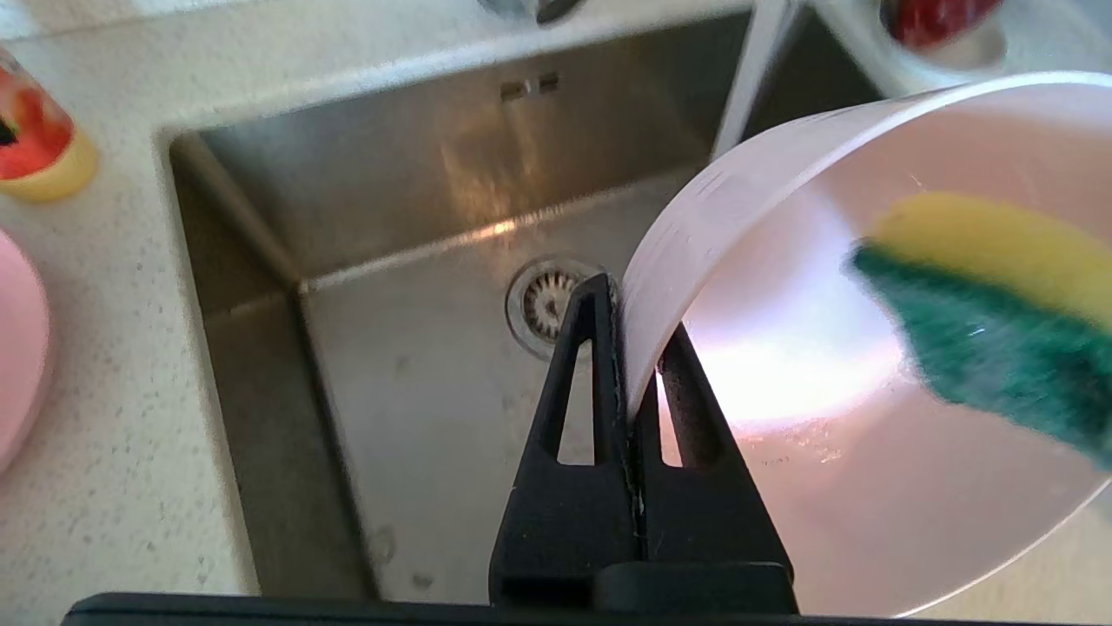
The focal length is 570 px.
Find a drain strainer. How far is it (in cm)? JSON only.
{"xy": [546, 281], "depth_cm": 57.9}
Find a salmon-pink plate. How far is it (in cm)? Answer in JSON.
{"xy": [24, 314], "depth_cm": 26.9}
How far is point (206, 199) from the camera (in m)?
0.373
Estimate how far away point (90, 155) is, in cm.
31.5
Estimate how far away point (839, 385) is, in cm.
18.1
